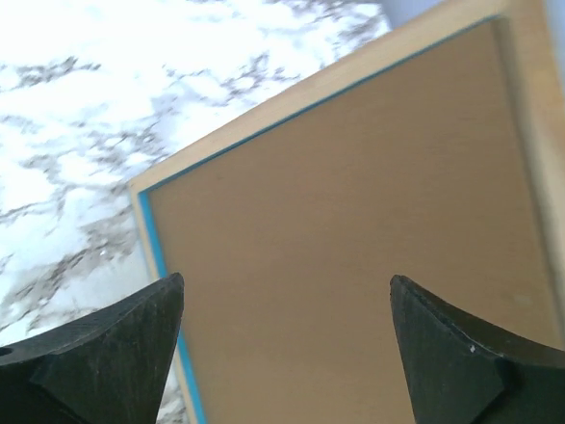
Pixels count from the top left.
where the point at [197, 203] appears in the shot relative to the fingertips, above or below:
Above
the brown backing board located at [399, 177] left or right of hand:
Right
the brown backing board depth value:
8 inches
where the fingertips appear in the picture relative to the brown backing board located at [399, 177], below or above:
Below
